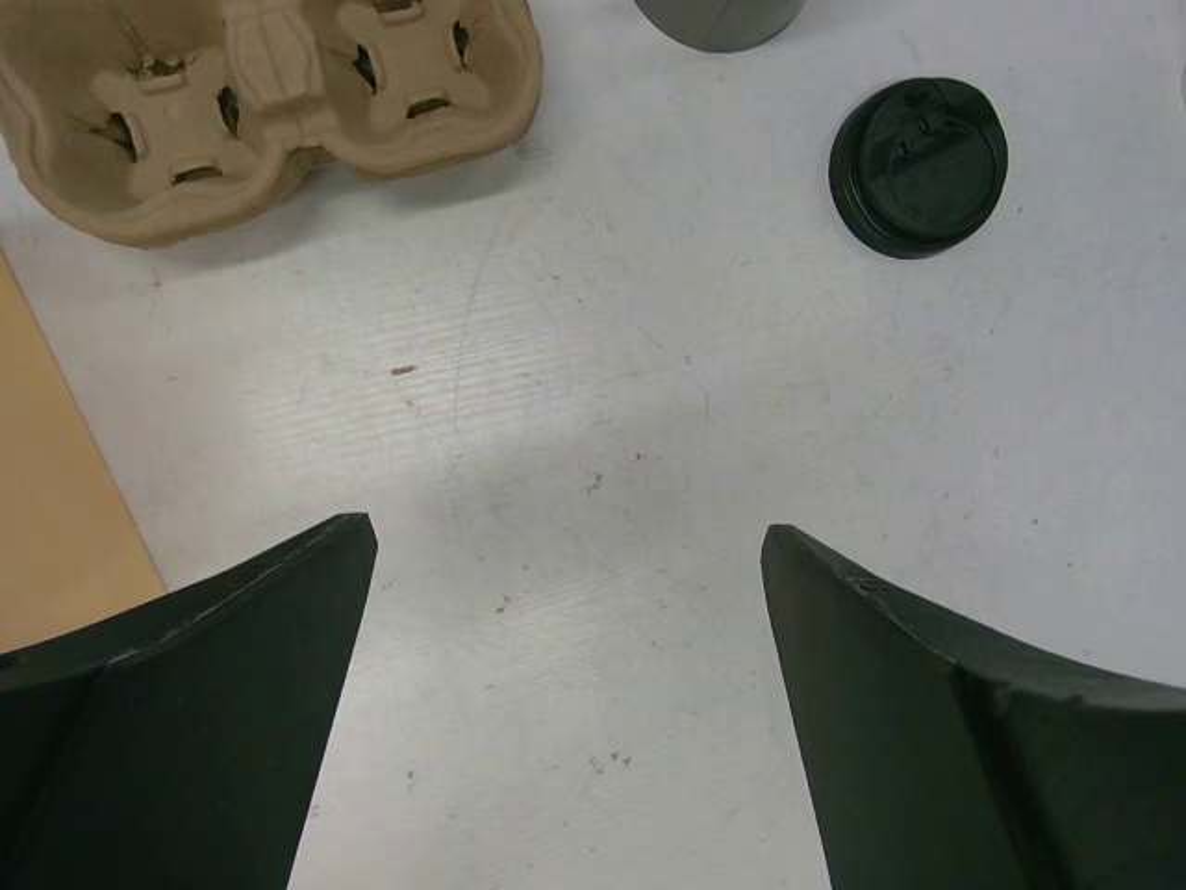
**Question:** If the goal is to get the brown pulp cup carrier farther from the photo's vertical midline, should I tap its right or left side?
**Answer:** Right.

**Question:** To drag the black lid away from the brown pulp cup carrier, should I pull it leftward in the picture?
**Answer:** No.

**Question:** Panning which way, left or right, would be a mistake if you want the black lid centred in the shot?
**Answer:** Left.

